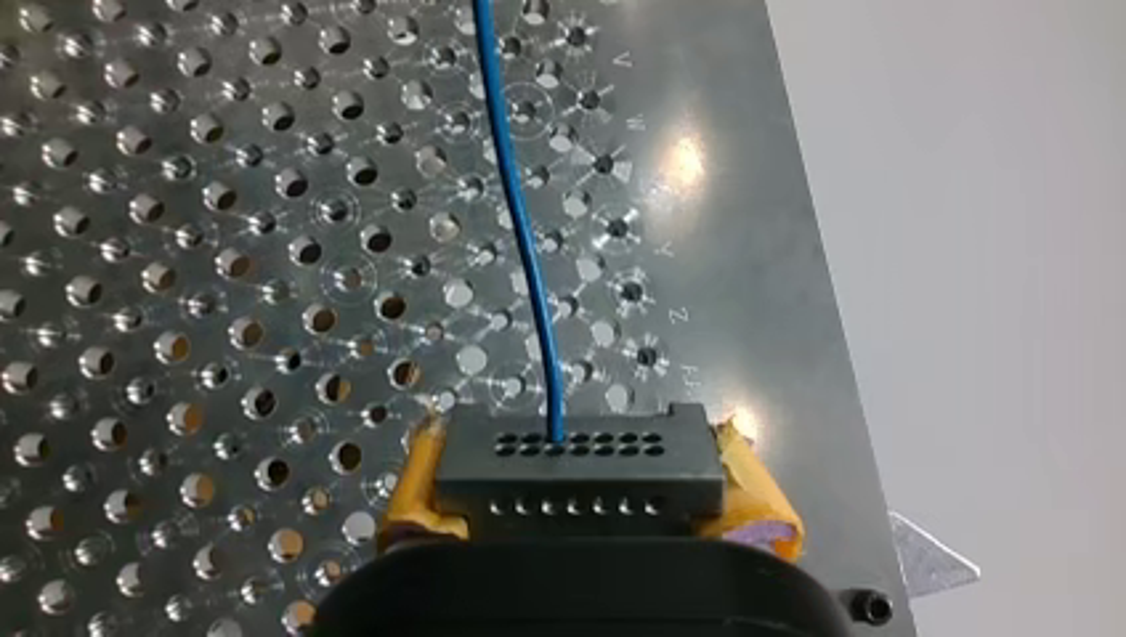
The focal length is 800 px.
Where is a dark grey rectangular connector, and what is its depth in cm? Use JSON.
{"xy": [628, 481], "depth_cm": 11.6}
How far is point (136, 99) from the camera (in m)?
0.228
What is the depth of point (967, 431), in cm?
25.8
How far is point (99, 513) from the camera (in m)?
0.217
